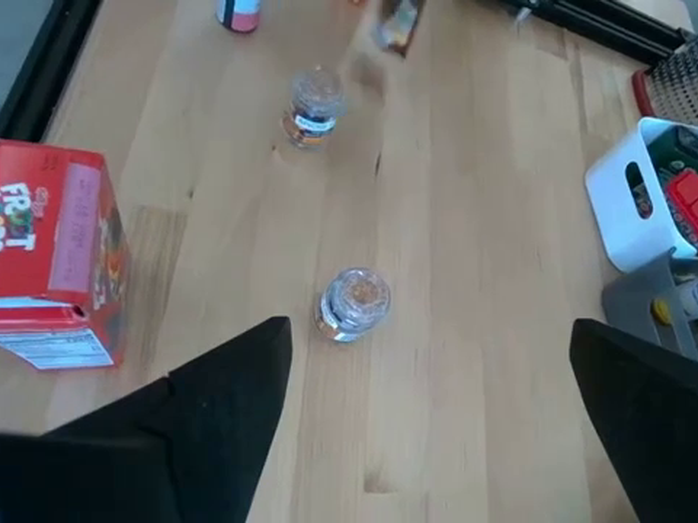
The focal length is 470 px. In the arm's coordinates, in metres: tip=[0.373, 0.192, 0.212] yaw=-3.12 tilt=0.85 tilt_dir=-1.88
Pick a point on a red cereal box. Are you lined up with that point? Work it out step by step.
Red cereal box: pixel (42, 281)
Where the gripper would land if lowered straight down: (284, 425)
Error right in the image ≈ -0.111 m
Error up in the image ≈ 0.034 m
Image right, in the arm's axes = (cos(yaw), sin(yaw)) = (cos(-3.12), sin(-3.12)) = (-1.000, -0.022)
Image up, in the arm's axes = (-sin(yaw), cos(yaw)) = (0.022, -1.000)
Move = error right × image right + error up × image up = -0.111 × (-1.000, -0.022) + 0.034 × (0.022, -1.000) = (0.112, -0.032) m
New position = tip + move = (0.373, 0.192) + (0.112, -0.032) = (0.485, 0.160) m
Distance to move = √(0.112² + (-0.032)²) = 0.116 m
Lined up (within 0.02 m)? 0.116 ≥ 0.02, so no
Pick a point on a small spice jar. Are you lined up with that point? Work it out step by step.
Small spice jar: pixel (354, 305)
Where the gripper would land if lowered straight down: (284, 425)
Error right in the image ≈ 0.028 m
Error up in the image ≈ 0.066 m
Image right, in the arm's axes = (cos(yaw), sin(yaw)) = (cos(-3.12), sin(-3.12)) = (-1.000, -0.022)
Image up, in the arm's axes = (-sin(yaw), cos(yaw)) = (0.022, -1.000)
Move = error right × image right + error up × image up = 0.028 × (-1.000, -0.022) + 0.066 × (0.022, -1.000) = (-0.027, -0.067) m
New position = tip + move = (0.373, 0.192) + (-0.027, -0.067) = (0.346, 0.125) m
Distance to move = √((-0.027)² + (-0.067)²) = 0.072 m
Lined up (within 0.02 m)? 0.072 ≥ 0.02, so no
